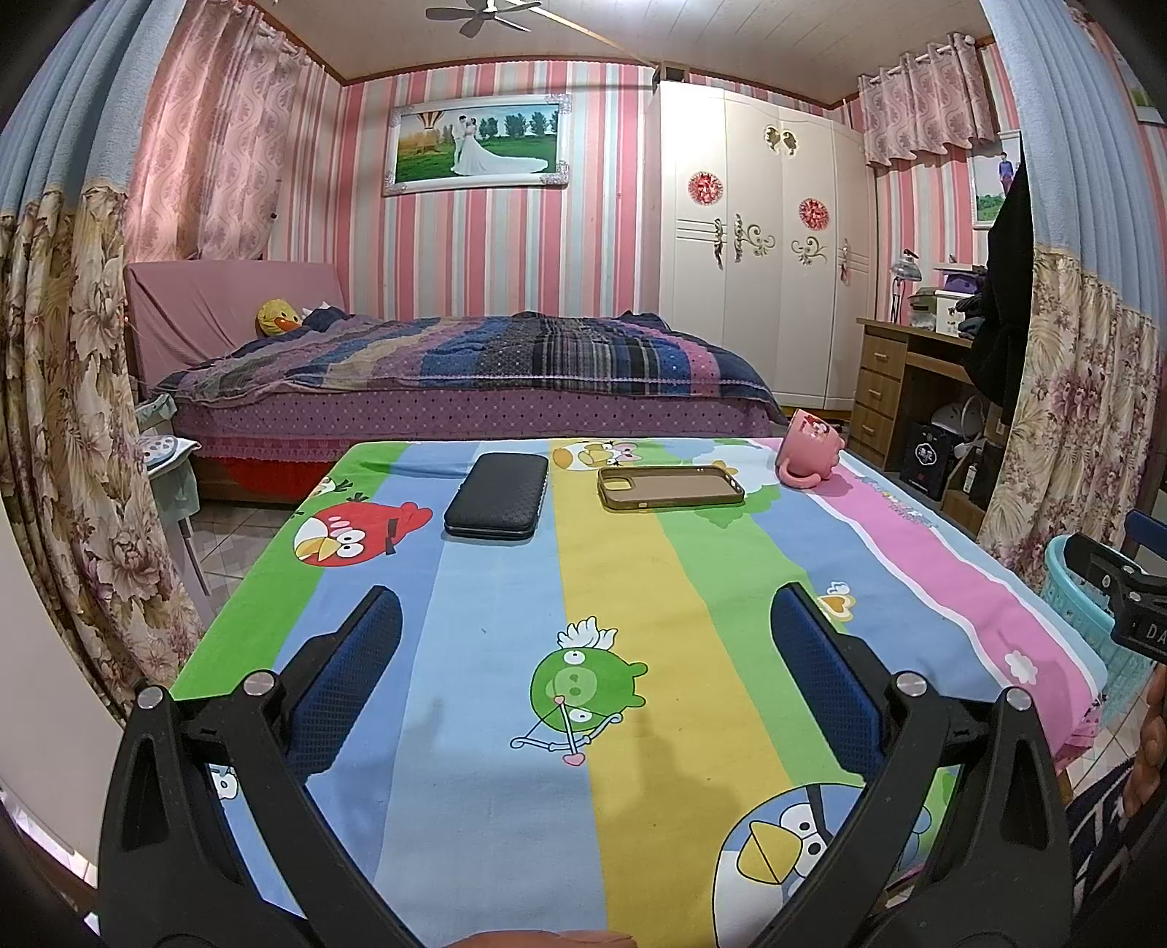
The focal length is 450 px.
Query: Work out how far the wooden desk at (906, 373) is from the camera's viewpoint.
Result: 69.2 inches
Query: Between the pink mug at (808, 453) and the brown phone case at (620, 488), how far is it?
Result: 9.1 inches
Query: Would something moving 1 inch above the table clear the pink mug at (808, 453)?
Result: no
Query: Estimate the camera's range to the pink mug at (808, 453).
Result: 19.2 inches
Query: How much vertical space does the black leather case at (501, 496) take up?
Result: 0.6 inches
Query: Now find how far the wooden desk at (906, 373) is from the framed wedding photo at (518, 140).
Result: 112.7 inches
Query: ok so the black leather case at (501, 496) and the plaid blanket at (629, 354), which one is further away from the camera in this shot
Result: the plaid blanket
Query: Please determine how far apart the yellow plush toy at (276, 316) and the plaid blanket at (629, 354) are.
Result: 75.1 inches
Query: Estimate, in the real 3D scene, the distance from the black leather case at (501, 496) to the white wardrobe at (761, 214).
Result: 106.9 inches
